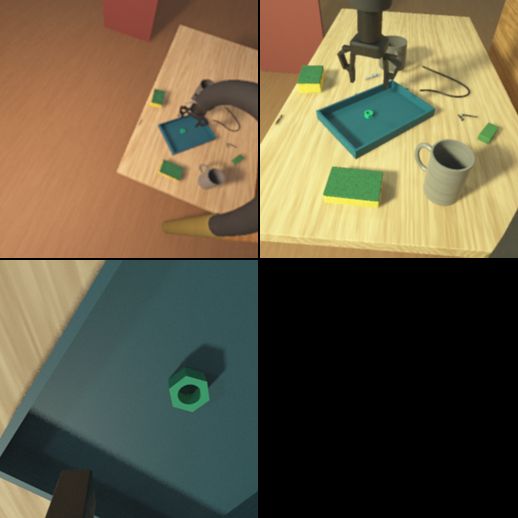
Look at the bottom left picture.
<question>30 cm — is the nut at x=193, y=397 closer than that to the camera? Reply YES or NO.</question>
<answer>YES</answer>
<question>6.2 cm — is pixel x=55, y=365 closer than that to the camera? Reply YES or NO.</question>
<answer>NO</answer>
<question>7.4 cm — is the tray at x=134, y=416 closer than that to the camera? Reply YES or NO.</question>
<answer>NO</answer>
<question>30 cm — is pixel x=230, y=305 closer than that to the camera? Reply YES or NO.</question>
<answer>YES</answer>
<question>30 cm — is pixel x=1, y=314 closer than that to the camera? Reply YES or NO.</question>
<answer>YES</answer>
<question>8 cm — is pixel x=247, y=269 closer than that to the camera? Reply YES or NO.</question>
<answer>NO</answer>
